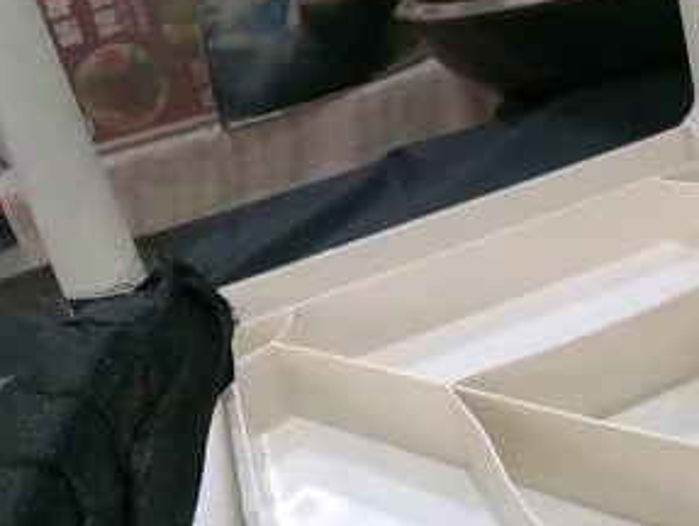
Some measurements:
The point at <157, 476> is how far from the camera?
8.9 cm
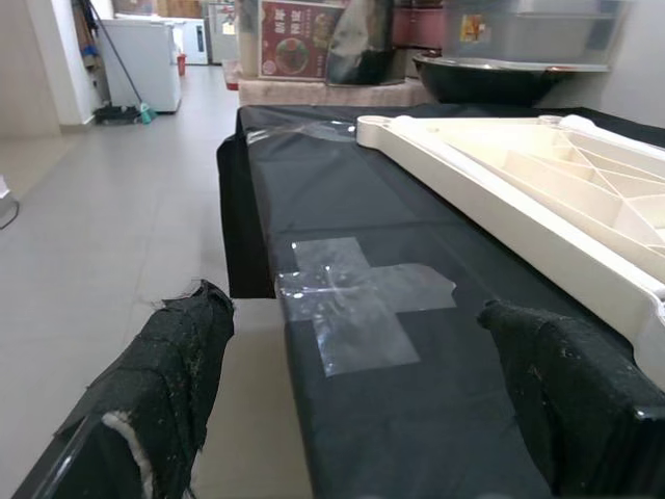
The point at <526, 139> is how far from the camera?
57.4 cm
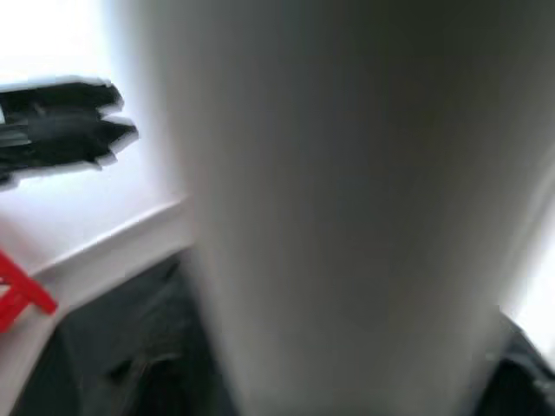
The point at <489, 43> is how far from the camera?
4.0 cm
